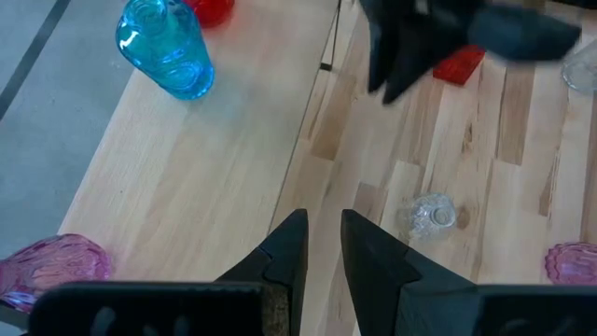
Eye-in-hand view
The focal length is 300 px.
Question: Across and up/down, how far is the pink vase at 65,258 from where the TCP is pointing?
[A] 19.4 cm right, then 8.9 cm down
[B] 19.4 cm left, then 8.9 cm up
[C] 19.4 cm left, then 8.9 cm down
[D] 19.4 cm right, then 8.9 cm up
Answer: [C] 19.4 cm left, then 8.9 cm down

Question: camera image wise should i go up or down to be aiming at the round teal-blue vase at 160,43
[A] down
[B] up
Answer: [B] up

Question: How far does the TCP still need to travel forward to reach the level of the round teal-blue vase at 160,43?
[A] 33.3 cm
[B] 16.0 cm
[C] 69.2 cm
Answer: [B] 16.0 cm

